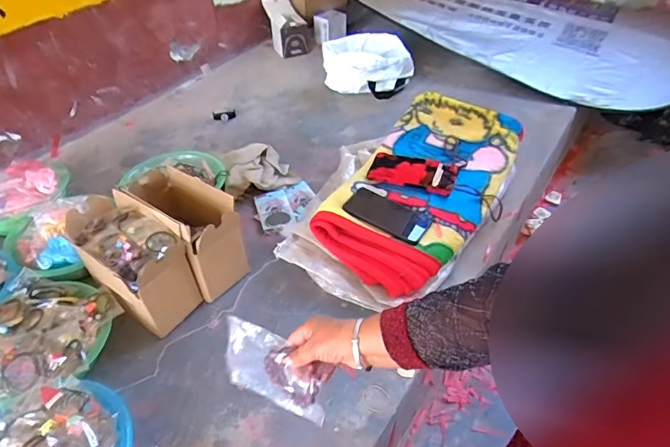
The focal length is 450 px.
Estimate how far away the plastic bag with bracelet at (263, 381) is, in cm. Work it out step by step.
Opposite edges: (227, 316), (322, 425)
True size across the view ≈ 19.5 cm
Apparent size = √((322 - 227)² + (425 - 316)²) = 145 px
Distance from the camera = focal length · true size / apparent size = 450 · 19.5 / 145 = 60.5 cm
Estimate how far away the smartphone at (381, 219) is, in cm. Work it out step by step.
Opposite edges: (348, 198), (425, 232)
True size across the view ≈ 16.5 cm
Apparent size = √((425 - 348)² + (232 - 198)²) = 84 px
Distance from the camera = focal length · true size / apparent size = 450 · 16.5 / 84 = 88.4 cm
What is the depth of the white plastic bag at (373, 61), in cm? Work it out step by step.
Opposite edges: (322, 65), (414, 65)
True size across the view ≈ 28.9 cm
Apparent size = 414 - 322 = 92 px
Distance from the camera = focal length · true size / apparent size = 450 · 28.9 / 92 = 141.4 cm
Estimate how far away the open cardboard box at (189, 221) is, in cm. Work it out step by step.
Opposite edges: (149, 172), (244, 276)
True size across the view ≈ 27.4 cm
Apparent size = √((244 - 149)² + (276 - 172)²) = 141 px
Distance from the camera = focal length · true size / apparent size = 450 · 27.4 / 141 = 87.4 cm
